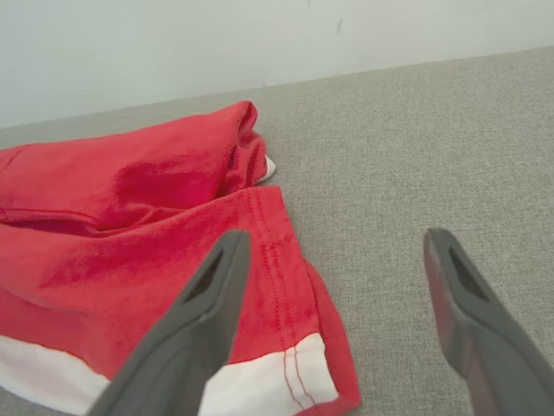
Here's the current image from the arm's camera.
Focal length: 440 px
The difference in camera distance, the point at (x=77, y=89) minus the point at (x=464, y=48), is 146 mm.
Relative to the camera, the point at (x=525, y=400) sits at a depth of 62 mm.
Relative to the camera, the point at (x=415, y=219) sits at a depth of 241 mm.
Measured point to point, the point at (x=525, y=400) and the point at (x=464, y=48) are 567 mm apart.
In this image, the point at (x=459, y=39) is behind the point at (x=406, y=401) by roughly 351 mm.
The camera's distance to the point at (x=468, y=354) comes out to 76 mm.
The straight-line distance between the point at (x=415, y=219) and the point at (x=77, y=89) is 601 mm.
